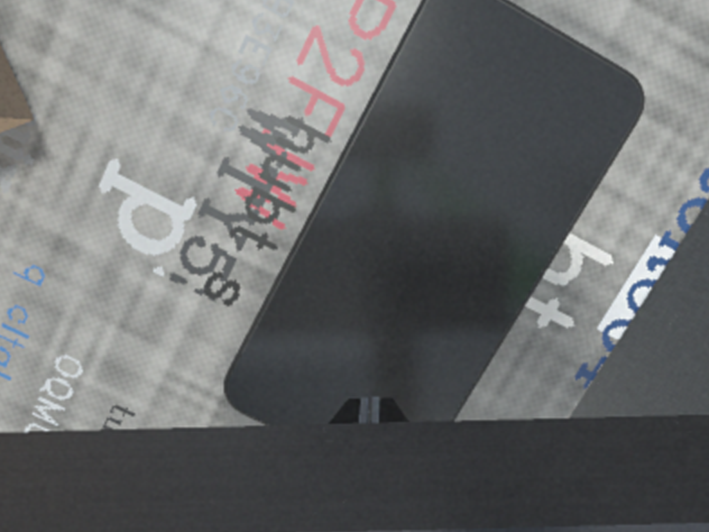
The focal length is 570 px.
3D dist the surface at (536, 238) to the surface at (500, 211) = 1.5cm
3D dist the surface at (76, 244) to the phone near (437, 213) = 12.0cm
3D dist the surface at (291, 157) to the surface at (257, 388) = 7.7cm
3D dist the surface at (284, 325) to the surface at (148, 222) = 5.6cm
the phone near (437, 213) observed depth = 17.6cm
